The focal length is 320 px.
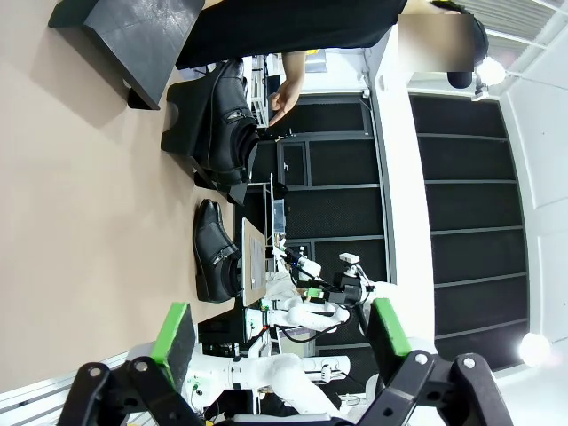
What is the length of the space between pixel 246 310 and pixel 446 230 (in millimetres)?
3360

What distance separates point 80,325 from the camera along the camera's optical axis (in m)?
0.323

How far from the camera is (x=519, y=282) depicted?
384.4 centimetres

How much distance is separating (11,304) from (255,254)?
2203 mm

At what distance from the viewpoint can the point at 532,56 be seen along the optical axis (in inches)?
121.28

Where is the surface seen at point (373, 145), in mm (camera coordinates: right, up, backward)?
(1422, 1139, -4876)

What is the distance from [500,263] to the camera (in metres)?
3.955

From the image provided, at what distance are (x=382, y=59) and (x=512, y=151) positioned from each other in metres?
2.549

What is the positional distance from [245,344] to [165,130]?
1.795 meters

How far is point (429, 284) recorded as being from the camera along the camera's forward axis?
397.0cm

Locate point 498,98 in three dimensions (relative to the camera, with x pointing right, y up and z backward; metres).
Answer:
(3.617, 2.017, -4.299)

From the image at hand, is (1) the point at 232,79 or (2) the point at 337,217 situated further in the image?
(2) the point at 337,217

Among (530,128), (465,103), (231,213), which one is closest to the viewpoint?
(231,213)

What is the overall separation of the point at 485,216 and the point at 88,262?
4.952 meters

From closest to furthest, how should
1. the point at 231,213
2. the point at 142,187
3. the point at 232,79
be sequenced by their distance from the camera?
the point at 142,187 < the point at 232,79 < the point at 231,213

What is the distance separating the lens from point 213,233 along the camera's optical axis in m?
0.809

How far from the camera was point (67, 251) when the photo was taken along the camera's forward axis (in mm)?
316

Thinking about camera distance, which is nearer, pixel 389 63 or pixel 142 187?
pixel 142 187

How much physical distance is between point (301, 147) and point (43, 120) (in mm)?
4922

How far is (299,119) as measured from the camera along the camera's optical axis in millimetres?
5154

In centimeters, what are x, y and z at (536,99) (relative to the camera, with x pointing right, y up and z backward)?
(357.6, 166.9, -331.0)

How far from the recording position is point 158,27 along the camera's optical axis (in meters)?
0.380

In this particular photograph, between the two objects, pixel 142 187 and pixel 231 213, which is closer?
pixel 142 187
